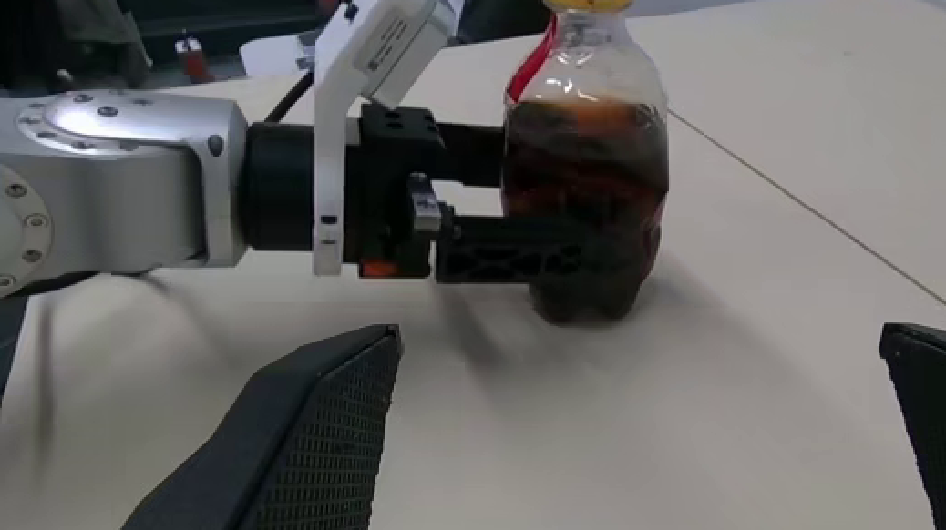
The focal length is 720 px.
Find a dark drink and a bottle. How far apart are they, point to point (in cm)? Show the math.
Dark drink: pixel (587, 164), depth ≈ 27.2 cm
Bottle: pixel (584, 101), depth ≈ 26.7 cm
Gap across the image ≈ 2.3 cm
Depth gap = 27.2 - 26.7 = 0.5 cm
Distance = sqrt(gap across the image^2 + depth gap^2) = sqrt(2.3^2 + 0.5^2) = 2.4 cm
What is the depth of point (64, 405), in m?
0.287
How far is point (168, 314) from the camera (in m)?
0.331
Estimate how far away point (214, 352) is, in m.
0.309
